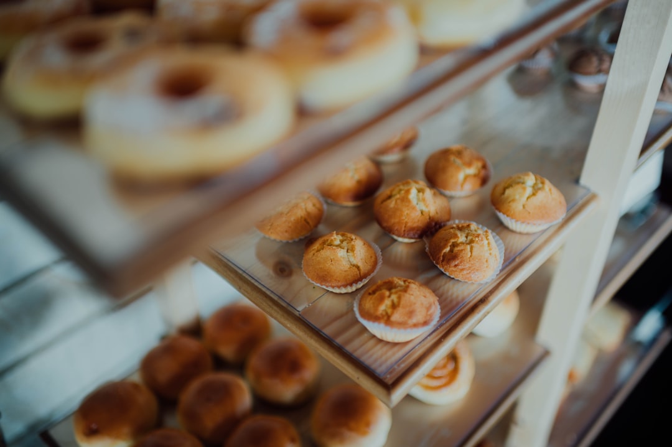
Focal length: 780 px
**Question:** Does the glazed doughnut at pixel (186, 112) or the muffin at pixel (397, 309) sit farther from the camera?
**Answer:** The muffin.

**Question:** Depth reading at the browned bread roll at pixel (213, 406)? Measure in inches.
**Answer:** 30.3 inches.

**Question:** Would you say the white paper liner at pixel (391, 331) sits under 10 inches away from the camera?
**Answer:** No.

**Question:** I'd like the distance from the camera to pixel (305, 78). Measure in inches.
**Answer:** 16.0 inches.

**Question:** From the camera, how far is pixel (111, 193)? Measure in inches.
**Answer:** 14.5 inches.

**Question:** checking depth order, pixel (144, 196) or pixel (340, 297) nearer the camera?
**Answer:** Pixel (144, 196).

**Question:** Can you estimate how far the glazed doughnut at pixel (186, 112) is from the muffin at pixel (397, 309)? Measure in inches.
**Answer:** 11.0 inches.

